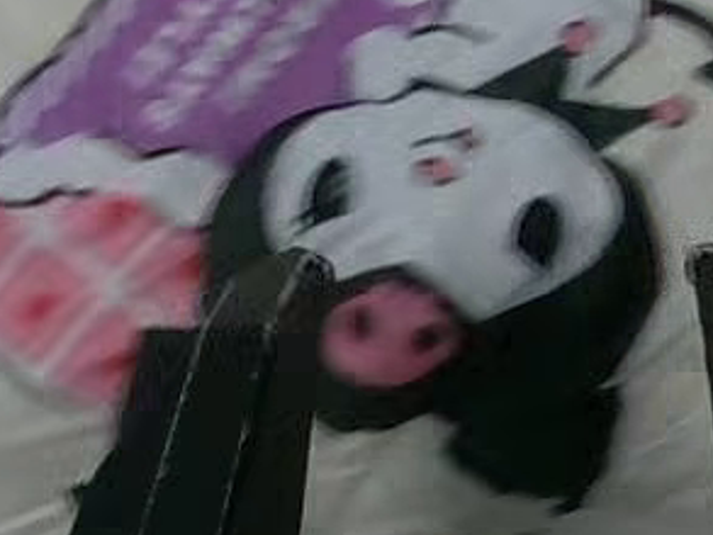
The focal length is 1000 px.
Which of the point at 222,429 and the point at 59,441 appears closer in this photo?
the point at 222,429

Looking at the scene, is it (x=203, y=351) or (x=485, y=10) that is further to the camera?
(x=485, y=10)

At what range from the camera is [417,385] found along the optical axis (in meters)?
0.34

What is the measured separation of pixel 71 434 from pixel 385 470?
0.11 m

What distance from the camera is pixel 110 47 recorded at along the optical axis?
32.8cm

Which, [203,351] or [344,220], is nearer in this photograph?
[203,351]

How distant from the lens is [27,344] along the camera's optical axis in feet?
1.10

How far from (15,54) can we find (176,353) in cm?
28.2

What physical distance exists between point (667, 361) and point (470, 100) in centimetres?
11.4

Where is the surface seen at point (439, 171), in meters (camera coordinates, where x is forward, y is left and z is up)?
(0.309, -0.026, 0.030)

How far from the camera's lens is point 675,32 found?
30.8 cm

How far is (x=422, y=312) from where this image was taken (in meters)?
0.32

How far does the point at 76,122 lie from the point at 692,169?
0.648 feet

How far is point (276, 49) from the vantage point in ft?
1.04

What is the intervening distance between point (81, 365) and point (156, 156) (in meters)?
0.07

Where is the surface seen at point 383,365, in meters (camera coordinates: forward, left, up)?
(0.331, -0.009, -0.032)

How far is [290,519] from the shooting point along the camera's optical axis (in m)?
0.09

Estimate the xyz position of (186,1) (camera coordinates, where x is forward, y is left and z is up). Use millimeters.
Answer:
(322, 55, 86)

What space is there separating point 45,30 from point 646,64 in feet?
0.65

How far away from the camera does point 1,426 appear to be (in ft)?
1.13

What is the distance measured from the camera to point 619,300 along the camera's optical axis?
321 millimetres
